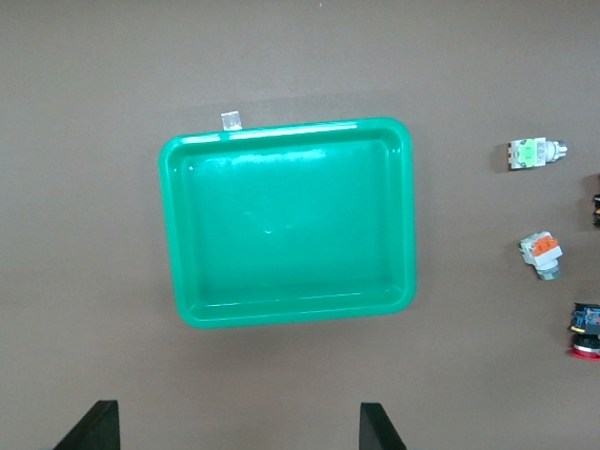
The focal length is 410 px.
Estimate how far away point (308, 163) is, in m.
0.558
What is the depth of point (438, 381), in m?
0.610
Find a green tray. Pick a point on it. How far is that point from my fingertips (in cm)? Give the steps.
Where the fingertips would meet: pixel (240, 411), depth ≈ 16.4 cm
Green tray: pixel (290, 220), depth ≈ 57.1 cm
Forward = object depth - fingertip depth = 57.1 - 16.4 = 40.7 cm
Right of the fingertips ≈ 4.3 cm
Down from the fingertips ≈ -11.4 cm
Straight-line distance = √(forward² + right² + down²) = √(40.7² + 4.3² + (-11.4)²) = 42.5 cm
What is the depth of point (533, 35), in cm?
52.9
